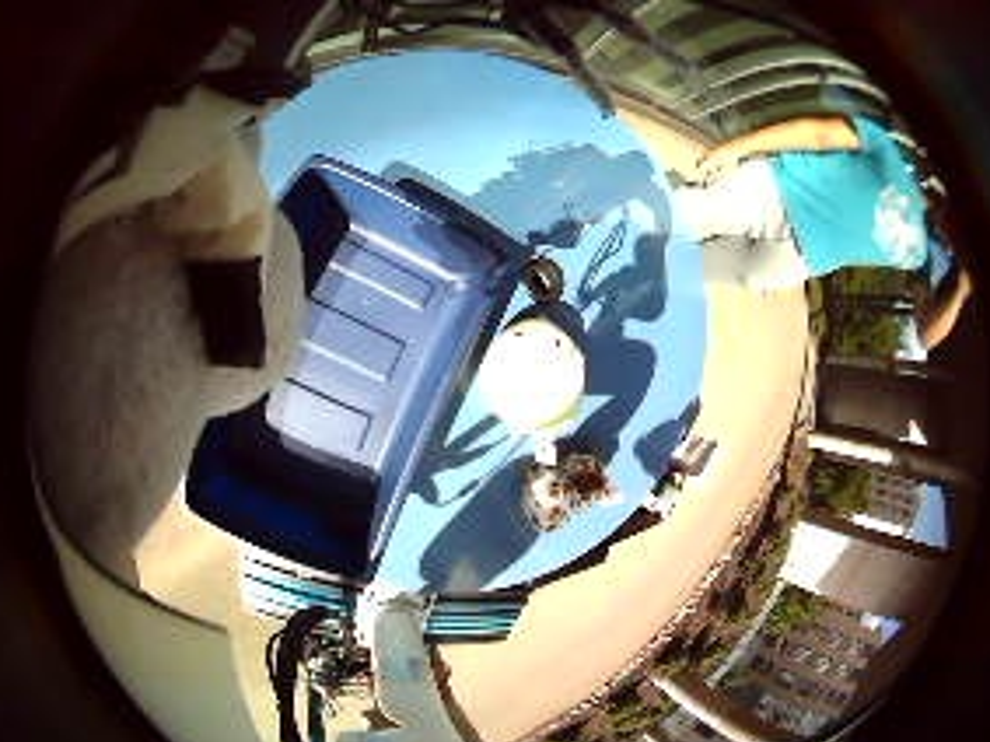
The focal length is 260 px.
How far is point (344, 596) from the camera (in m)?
0.343
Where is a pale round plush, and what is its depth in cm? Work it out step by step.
Location: (533, 372)
Edge pixels: (508, 327), (555, 421)
Span in the image = √((555 − 508)² + (421 − 327)²) = 105 px
Actual span ≈ 12.1 cm
Depth = focal length × actual span / span in the image = 260 × 12.1 / 105 = 30.0 cm
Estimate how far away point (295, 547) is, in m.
0.211
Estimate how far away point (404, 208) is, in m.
0.213
